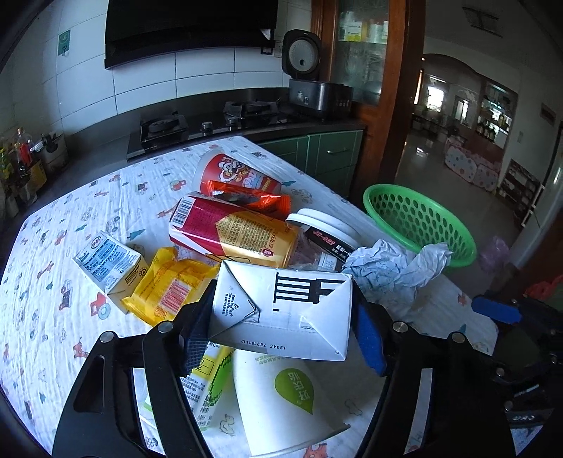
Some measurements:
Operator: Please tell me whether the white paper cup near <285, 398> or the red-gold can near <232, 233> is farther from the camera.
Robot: The red-gold can
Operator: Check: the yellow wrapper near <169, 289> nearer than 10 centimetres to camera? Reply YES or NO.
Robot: NO
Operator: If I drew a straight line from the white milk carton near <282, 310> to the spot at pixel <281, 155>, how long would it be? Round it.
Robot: 83 centimetres
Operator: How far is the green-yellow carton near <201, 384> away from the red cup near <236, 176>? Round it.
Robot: 25 centimetres
